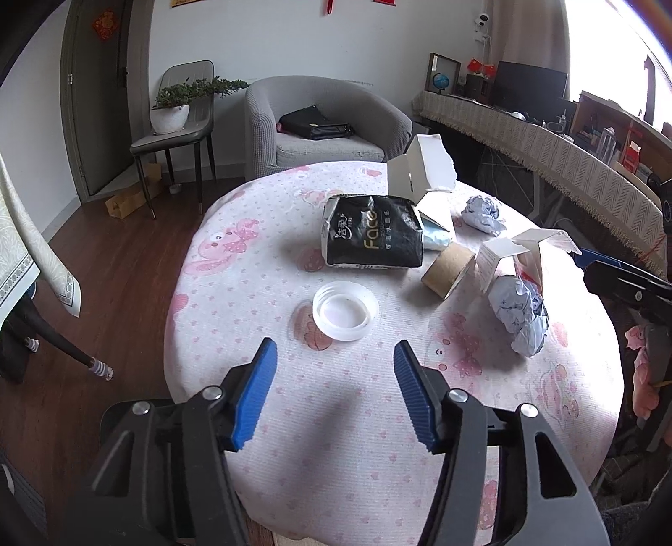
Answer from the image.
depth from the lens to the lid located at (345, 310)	6 in.
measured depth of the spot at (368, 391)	5 in.
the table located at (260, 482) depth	3 in.
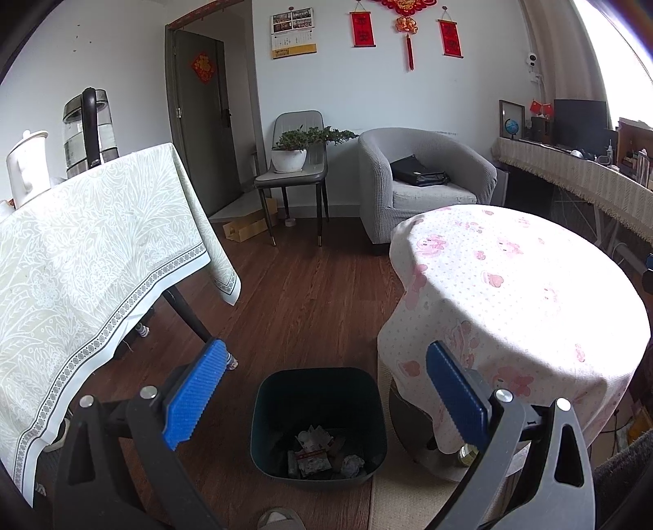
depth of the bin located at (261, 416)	16 in.
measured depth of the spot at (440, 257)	12 in.
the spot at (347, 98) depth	55 in.
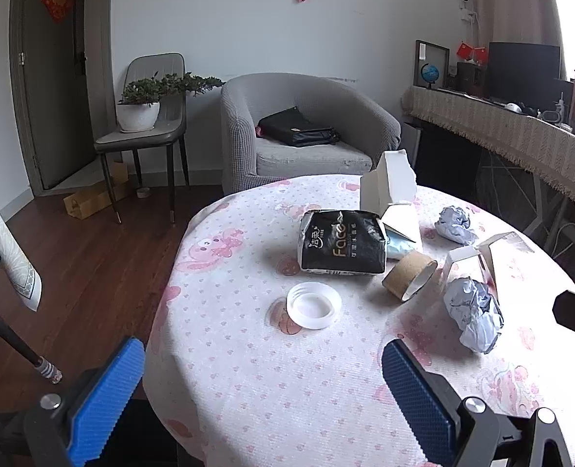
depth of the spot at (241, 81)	51 in.
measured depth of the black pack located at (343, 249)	10 in.
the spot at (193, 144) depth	64 in.
